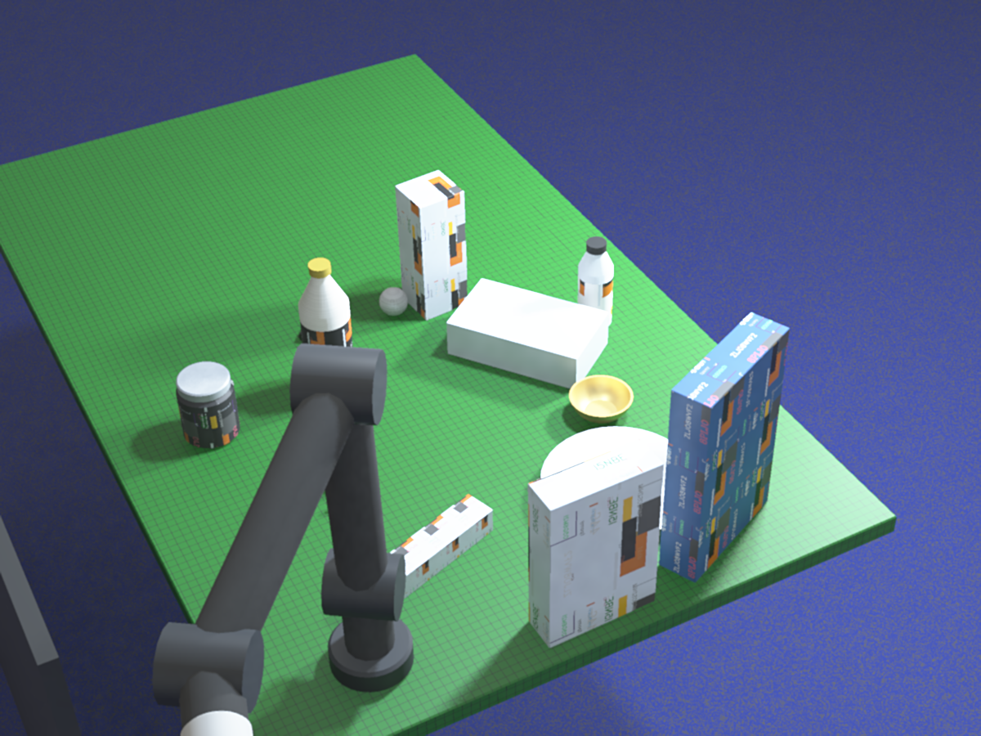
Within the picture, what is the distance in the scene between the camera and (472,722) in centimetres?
280.4

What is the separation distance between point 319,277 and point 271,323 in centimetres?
28.7

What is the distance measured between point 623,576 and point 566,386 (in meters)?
0.44

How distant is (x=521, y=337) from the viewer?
2.27 m

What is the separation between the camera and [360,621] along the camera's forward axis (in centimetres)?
180.0

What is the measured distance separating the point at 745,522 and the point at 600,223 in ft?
6.67

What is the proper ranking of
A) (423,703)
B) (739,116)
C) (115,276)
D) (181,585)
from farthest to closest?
(739,116), (115,276), (181,585), (423,703)

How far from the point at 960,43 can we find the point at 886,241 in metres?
1.09

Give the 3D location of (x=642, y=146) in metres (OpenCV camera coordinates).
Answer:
(0.411, -0.596, 4.276)

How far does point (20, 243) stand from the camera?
2576 mm

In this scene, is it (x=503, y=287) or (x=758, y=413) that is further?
(x=503, y=287)

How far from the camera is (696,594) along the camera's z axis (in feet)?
6.43

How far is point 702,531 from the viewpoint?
192.4 cm

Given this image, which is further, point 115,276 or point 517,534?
point 115,276

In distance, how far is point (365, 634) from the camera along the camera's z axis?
1814mm

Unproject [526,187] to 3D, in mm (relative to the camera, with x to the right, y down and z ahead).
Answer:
(60, -304, 2675)

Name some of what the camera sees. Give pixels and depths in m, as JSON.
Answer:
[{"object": "bowl", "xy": [601, 398], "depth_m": 2.242}]

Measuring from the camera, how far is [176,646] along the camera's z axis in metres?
1.43
